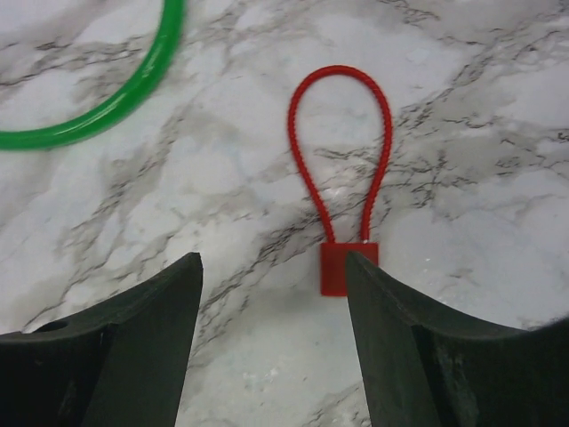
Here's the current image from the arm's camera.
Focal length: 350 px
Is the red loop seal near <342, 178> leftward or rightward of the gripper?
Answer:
right
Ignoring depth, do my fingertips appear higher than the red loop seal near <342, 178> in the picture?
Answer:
no
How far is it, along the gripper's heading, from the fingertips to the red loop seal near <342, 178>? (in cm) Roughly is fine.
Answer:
8
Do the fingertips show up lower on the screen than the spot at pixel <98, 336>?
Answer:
no
